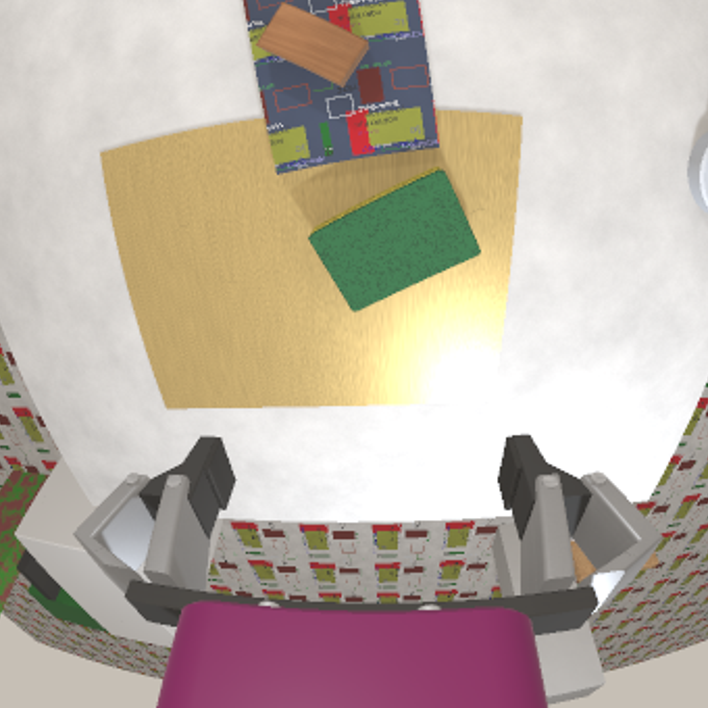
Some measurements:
1. Give the depth of the block located at (313,44) relative to the camera. No need to be exact.
around 9 inches
2. Tell me the distance from the viewpoint to the sponge located at (394,238). No need to be exact.
around 12 inches
3. Which would the camera see as farther away: the spot at (86,504) or the book located at (386,76)?
the spot at (86,504)
4. How far apart are the sponge located at (394,238) and the book located at (386,76) in real space, point to point? No need to be exact.
around 5 inches
5. Which is closer: the spot at (702,486), the spot at (194,9)?
the spot at (194,9)
6. In terms of distance from the camera, by what margin does the spot at (652,313) exceed the spot at (255,51)? No need to be exact.
around 4 inches
7. Depth to the spot at (407,142), please. No need to be exact.
around 12 inches
